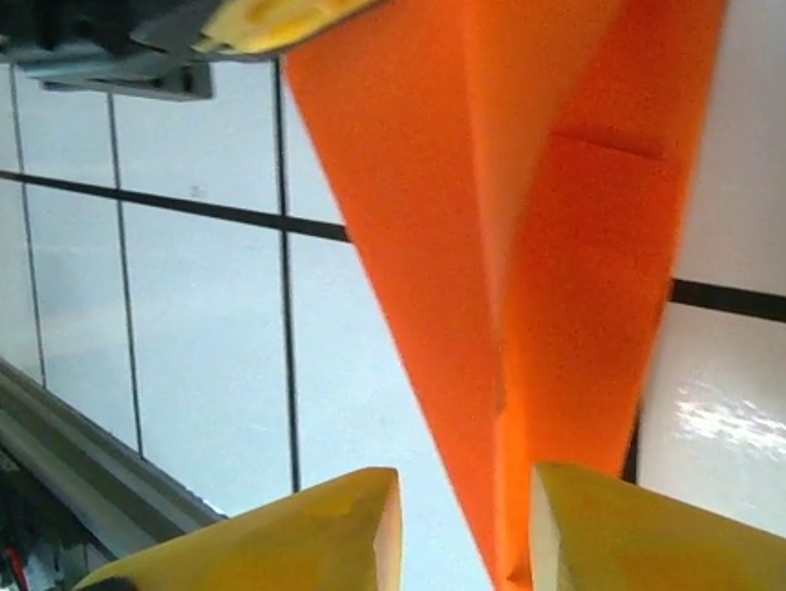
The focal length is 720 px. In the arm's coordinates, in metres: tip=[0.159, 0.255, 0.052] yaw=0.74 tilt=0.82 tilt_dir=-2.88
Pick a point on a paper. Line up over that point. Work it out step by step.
Paper: at (576, 266)
Going straight down, the gripper lands at: (624, 417)
Error right in the image ~ -0.010 m
Error up in the image ~ 0.025 m
Image right, in the arm's axes = (cos(yaw), sin(yaw)) = (cos(0.74), sin(0.74)) = (0.738, 0.674)
Image up, in the arm's axes = (-sin(yaw), cos(yaw)) = (-0.674, 0.738)
Move = error right * image right + error up * image up = -0.010 * (0.738, 0.674) + 0.025 * (-0.674, 0.738) = (-0.024, 0.012) m
Target = tip + move = (0.159, 0.255) + (-0.024, 0.012) = (0.135, 0.267) m
Length of the move = sqrt((-0.024)**2 + 0.012**2) = 0.027 m
Already lined up (within 0.02 m)? 0.027 >= 0.02, so no
